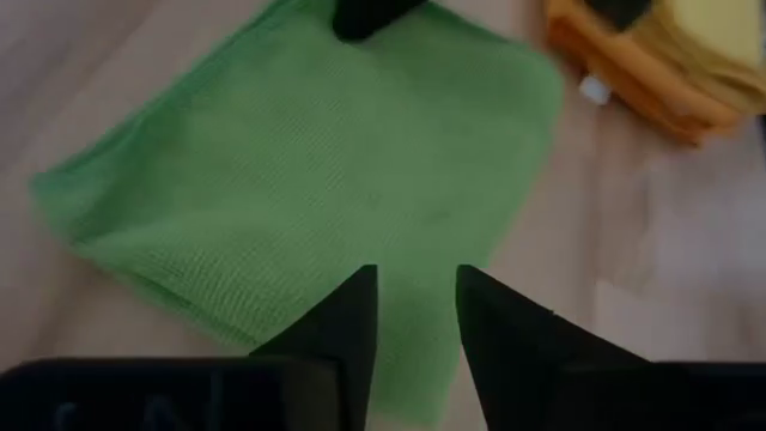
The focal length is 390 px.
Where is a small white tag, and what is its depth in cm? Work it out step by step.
Pixel: (594, 90)
Opposite edges: (582, 80), (608, 100)
Size in pixels = √((608 - 582)² + (100 - 80)²) = 33 px
Real size ≈ 2.3 cm
Depth = focal length × real size / size in pixels = 390 × 2.3 / 33 = 27.2 cm
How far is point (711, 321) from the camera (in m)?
0.241
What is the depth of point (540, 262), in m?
0.199
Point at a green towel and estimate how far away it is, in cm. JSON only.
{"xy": [328, 156], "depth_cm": 16.7}
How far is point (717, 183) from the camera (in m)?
0.297
